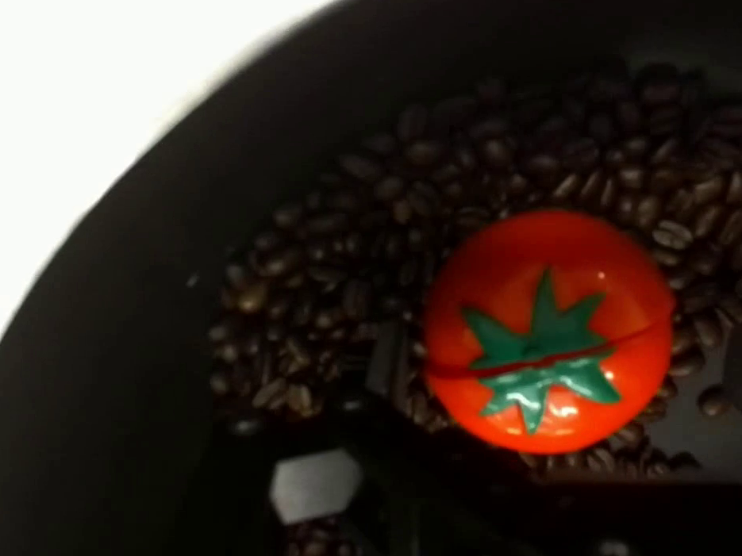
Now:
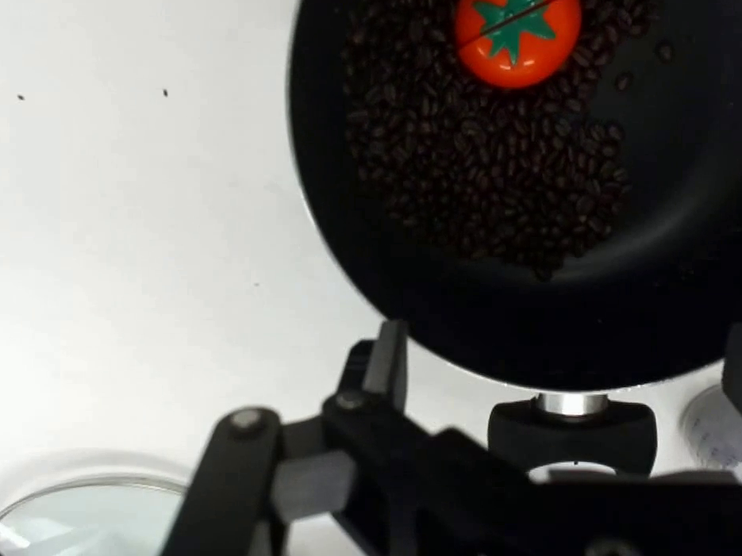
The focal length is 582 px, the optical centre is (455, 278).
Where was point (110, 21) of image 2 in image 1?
out of view
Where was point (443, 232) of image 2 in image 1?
out of view
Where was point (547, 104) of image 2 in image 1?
hidden
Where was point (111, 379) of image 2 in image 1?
out of view
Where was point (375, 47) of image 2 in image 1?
[280, 320]
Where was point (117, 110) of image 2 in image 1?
out of view
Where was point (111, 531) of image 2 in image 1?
out of view
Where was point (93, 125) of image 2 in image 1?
out of view
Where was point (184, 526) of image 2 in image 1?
on the gripper
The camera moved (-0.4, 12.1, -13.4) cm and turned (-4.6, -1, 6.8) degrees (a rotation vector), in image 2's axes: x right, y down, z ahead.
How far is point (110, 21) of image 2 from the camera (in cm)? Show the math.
Match in image 1: out of view, so can't triangulate
Depth by eye ~ 31.1 cm
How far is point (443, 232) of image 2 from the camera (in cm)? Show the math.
Match in image 1: out of view, so can't triangulate
Depth by eye ~ 33.6 cm
